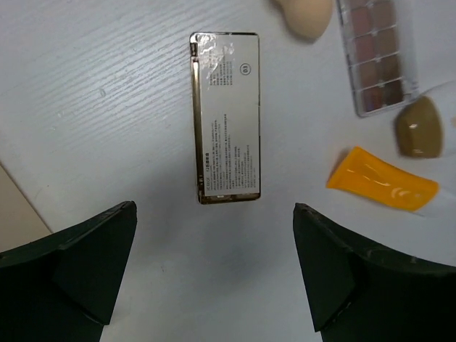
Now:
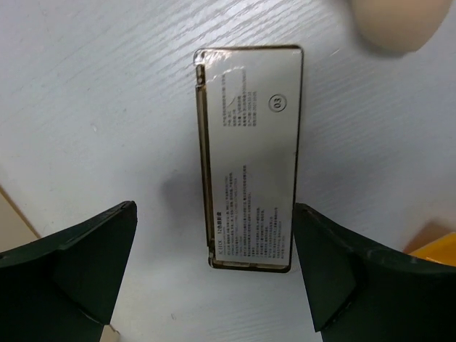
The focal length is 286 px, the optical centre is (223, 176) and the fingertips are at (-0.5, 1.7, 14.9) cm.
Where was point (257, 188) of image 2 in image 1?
[234, 130]
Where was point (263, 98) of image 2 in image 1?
[236, 65]
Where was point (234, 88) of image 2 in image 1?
[217, 59]
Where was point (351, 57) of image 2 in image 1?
[284, 43]
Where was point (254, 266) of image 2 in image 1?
[234, 197]
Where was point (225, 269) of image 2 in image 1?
[211, 204]
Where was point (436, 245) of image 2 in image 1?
[347, 160]
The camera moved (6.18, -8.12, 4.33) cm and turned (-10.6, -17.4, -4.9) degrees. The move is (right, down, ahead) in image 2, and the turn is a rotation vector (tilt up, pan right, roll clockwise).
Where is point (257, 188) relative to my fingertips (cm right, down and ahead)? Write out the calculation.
In image 1: (234, 130)
Lens distortion: small
Corrected for the turn = (234, 130) rotated by (10.6, 17.4, 4.9) degrees = (335, 73)
Shift in y = 73 - 188 = -115 px
Pixels from centre = 73 - 176 = -103 px
Depth = (focal length * move down - pixels from centre * move ahead) / shift = (286 * (-8.12) - (-103) * 4.33) / (-115) = (-2322.32 - (-445.99)) / (-115) = -1876.33 / (-115) = 16.3 cm
Right of the camera = (x - centre x) * depth / focal length = (257 - 223) * 16.3 / 286 = 1.9 cm
Down from the camera = (y - centre y) * depth / focal length = (188 - 176) * 16.3 / 286 = 0.7 cm
Offset = (right, down, depth) - fingertips = (1.9, 0.7, 16.3) - (-0.5, 1.7, 14.9) = (2.4, -1.0, 1.4) cm
Would the fingertips close on that exact spot? no
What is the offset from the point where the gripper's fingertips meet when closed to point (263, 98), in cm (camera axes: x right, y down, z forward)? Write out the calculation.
In image 1: (236, 65)
Lens distortion: small
Corrected for the turn = (236, 65) rotated by (10.6, 17.4, 4.9) degrees = (348, -7)
Shift in y = -7 - 98 = -105 px
Pixels from centre = -7 - 176 = -183 px
Depth = (focal length * move down - pixels from centre * move ahead) / shift = (286 * (-8.12) - (-183) * 4.33) / (-105) = (-2322.32 - (-792.39)) / (-105) = -1529.93 / (-105) = 14.6 cm
Right of the camera = (x - centre x) * depth / focal length = (263 - 223) * 14.6 / 286 = 2.0 cm
Down from the camera = (y - centre y) * depth / focal length = (98 - 176) * 14.6 / 286 = -4.0 cm
Offset = (right, down, depth) - fingertips = (2.0, -4.0, 14.6) - (-0.5, 1.7, 14.9) = (2.5, -5.7, -0.3) cm
Would the fingertips close on that exact spot? no
